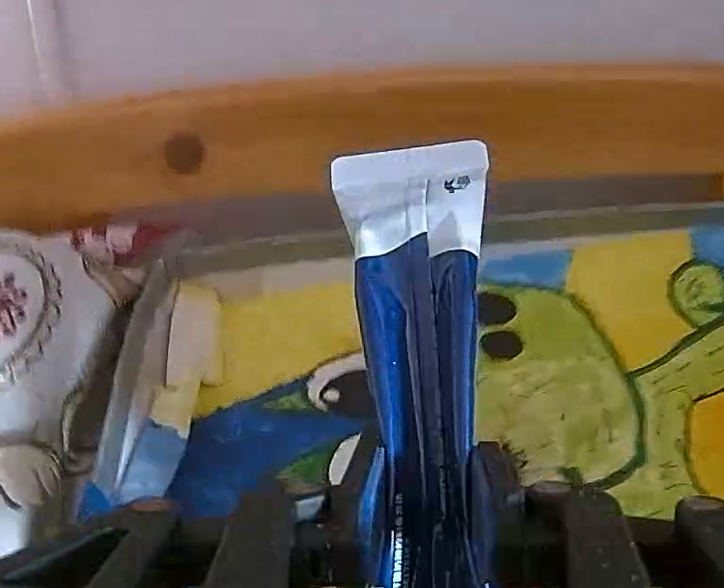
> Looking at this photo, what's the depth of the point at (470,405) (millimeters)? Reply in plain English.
Seen from the camera, the point at (470,405) lies at a depth of 152 mm.
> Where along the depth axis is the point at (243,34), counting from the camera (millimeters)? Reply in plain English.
The point at (243,34) appears at a camera distance of 355 mm.
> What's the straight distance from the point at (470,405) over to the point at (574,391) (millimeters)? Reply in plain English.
Measured point to point, the point at (470,405) and the point at (574,391) are 153 mm apart.
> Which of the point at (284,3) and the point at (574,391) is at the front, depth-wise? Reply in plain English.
In the depth comparison of the point at (284,3) and the point at (574,391), the closer one is the point at (574,391).
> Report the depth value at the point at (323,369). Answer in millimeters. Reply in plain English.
In camera coordinates, the point at (323,369) has a depth of 314 mm.
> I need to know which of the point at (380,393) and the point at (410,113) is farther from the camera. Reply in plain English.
Of the point at (380,393) and the point at (410,113), the camera is farther from the point at (410,113).
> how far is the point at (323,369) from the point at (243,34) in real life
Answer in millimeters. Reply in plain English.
The 3D distance between the point at (243,34) and the point at (323,369) comes to 185 mm.
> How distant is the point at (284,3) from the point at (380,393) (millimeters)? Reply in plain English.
In the real scene, the point at (380,393) and the point at (284,3) are separated by 264 mm, point to point.
